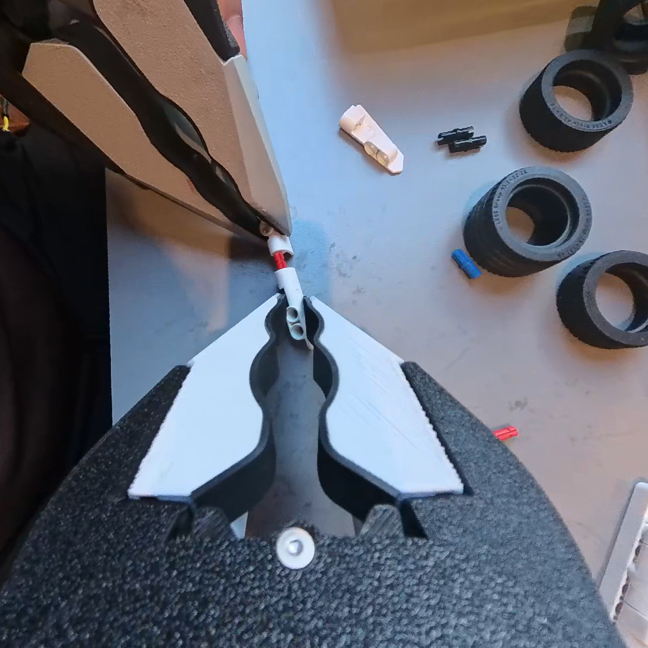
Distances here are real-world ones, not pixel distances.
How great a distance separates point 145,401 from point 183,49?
10.5 centimetres

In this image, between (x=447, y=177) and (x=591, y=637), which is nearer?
(x=591, y=637)

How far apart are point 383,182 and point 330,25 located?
3.54 inches

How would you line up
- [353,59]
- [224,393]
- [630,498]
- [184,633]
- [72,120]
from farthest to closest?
[353,59] > [630,498] > [72,120] > [224,393] > [184,633]

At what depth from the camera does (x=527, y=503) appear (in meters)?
0.065

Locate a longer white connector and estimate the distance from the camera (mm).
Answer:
(293, 315), 150 mm

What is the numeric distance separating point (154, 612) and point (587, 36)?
27.5 centimetres

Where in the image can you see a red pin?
(505,432)

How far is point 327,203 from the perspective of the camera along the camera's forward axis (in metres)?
0.166

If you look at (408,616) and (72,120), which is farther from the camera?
(72,120)

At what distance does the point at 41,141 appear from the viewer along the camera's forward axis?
0.849 feet

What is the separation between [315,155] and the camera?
169 mm

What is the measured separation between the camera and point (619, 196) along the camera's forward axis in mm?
176

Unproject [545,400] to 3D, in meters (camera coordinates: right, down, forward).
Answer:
(0.099, 0.035, 0.160)

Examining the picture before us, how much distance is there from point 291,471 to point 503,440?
0.097 m

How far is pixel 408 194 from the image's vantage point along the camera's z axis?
0.556 ft

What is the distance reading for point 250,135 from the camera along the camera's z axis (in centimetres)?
11.8

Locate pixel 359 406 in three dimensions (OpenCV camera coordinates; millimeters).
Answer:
(8, 20, 83)

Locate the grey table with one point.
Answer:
(448,334)

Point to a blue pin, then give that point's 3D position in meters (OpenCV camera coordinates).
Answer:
(465,264), at (0.064, -0.027, 0.161)

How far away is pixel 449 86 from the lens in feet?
0.588

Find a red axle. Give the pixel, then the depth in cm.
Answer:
(280, 259), 15.0 cm

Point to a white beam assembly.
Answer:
[641, 574]
